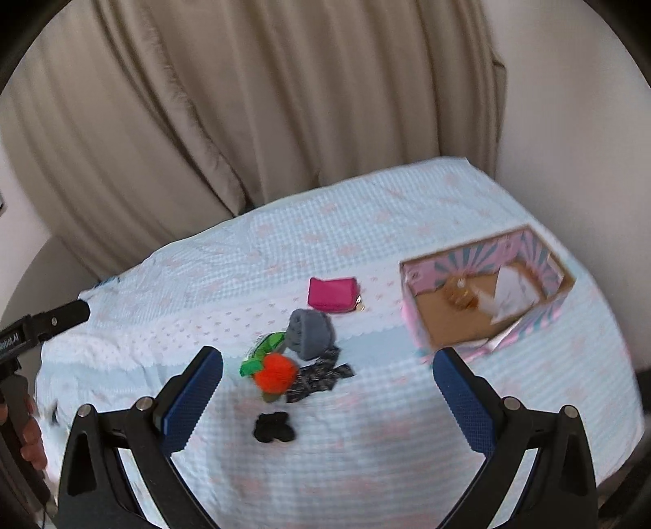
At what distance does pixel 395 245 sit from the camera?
1.753ft

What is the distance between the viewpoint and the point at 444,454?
251 millimetres

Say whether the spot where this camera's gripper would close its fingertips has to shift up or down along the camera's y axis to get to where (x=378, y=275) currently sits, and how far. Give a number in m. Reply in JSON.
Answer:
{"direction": "up", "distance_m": 0.037}

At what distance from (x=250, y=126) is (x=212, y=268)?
440 mm

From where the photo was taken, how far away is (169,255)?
0.777 metres

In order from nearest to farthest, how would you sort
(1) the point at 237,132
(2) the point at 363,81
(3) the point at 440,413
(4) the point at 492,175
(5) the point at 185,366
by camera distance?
1. (3) the point at 440,413
2. (5) the point at 185,366
3. (2) the point at 363,81
4. (1) the point at 237,132
5. (4) the point at 492,175

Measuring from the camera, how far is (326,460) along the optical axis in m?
0.291

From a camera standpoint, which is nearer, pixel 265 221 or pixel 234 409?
pixel 234 409

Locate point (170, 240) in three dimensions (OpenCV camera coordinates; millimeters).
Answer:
(-644, -148, 891)

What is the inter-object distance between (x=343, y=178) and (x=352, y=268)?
0.465m

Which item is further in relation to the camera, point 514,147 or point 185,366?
point 514,147

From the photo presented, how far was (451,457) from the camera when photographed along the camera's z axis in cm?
24.3

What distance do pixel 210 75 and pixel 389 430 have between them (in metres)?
0.976

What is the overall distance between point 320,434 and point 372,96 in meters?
0.881

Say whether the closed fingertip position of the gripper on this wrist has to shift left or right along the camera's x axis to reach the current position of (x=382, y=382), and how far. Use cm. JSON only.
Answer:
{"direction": "right", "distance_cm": 8.7}

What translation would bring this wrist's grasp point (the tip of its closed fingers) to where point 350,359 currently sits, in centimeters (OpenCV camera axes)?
(4.1, 10.1, 26.8)

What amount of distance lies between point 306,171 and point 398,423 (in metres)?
0.806

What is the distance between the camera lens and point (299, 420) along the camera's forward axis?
0.344m

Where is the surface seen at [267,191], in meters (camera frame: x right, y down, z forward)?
(-0.194, -0.287, 0.799)

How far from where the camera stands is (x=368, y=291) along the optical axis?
479 millimetres

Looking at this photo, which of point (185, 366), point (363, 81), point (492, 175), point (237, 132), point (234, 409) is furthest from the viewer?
point (492, 175)

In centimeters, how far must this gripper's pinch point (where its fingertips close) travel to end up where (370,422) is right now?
26.7

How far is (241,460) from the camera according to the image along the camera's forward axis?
0.305m

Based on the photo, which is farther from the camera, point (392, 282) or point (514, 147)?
point (514, 147)

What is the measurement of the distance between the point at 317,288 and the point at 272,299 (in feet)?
0.391

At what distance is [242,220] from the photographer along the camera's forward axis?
2.470ft

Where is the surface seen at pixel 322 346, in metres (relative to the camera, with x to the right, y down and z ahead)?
(-0.005, 0.115, 0.400)
